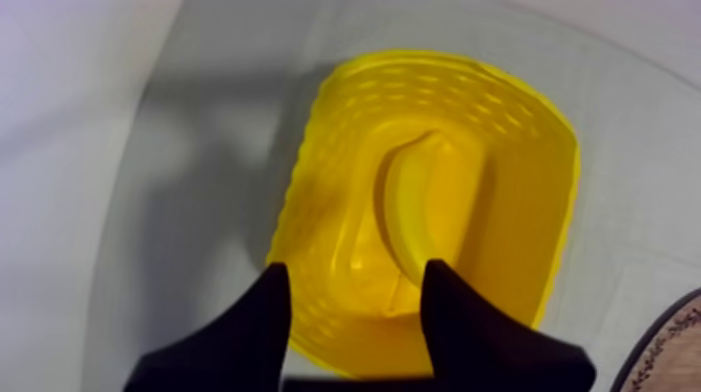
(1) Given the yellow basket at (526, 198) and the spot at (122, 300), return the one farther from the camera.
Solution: Probably the spot at (122, 300).
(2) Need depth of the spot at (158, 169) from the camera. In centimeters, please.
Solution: About 39 centimeters from the camera.
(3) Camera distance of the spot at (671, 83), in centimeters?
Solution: It's roughly 36 centimeters from the lens.
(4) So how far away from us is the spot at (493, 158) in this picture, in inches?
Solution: 13 inches, roughly.
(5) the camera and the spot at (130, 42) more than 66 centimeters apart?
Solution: No
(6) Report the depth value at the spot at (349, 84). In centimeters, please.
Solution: The spot at (349, 84) sits about 27 centimeters away.
